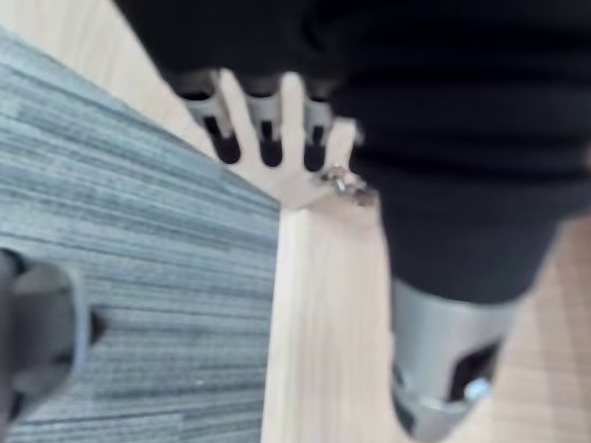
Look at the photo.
What's the straight distance from pixel (51, 373) over to pixel (31, 161)?
1) 15.2 centimetres
2) 32.4 centimetres
Answer: 2
What's the straight distance from pixel (335, 142) over to pixel (550, 399)?
1) 176.8 centimetres
2) 27.7 centimetres
3) 95.3 centimetres
4) 51.4 centimetres
Answer: 4
What's the straight distance from pixel (104, 440) over to pixel (18, 427)?
1) 4.0 centimetres
2) 8.1 centimetres
Answer: 2
How far away does pixel (172, 374) sit from the point where this was shot?
1) 18.4 centimetres
2) 169.9 centimetres
3) 81.0 centimetres
4) 38.6 centimetres
Answer: 4
For pixel (51, 373) and pixel (335, 142), which is farther from the camera?
1) pixel (51, 373)
2) pixel (335, 142)
Answer: 2
Which has the larger distance to the camera, pixel (104, 440) or pixel (550, 399)?
1) pixel (104, 440)
2) pixel (550, 399)
Answer: 2
